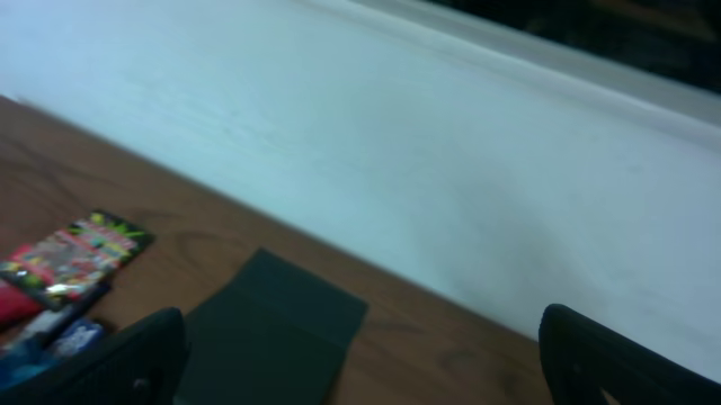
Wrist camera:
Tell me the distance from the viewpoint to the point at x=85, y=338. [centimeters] 44.4
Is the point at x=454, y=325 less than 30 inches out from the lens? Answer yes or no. Yes
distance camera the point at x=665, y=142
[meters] 0.346
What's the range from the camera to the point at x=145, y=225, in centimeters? 58.9
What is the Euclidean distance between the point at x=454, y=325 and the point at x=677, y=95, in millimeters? 395
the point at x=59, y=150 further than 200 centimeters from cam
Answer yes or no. No
